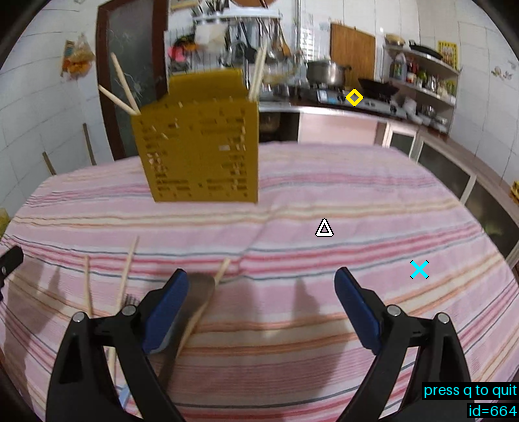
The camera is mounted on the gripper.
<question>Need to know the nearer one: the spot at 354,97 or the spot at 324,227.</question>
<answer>the spot at 324,227</answer>
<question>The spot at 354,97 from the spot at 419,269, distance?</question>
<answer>1104 mm</answer>
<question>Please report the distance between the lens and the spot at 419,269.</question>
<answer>158 mm</answer>
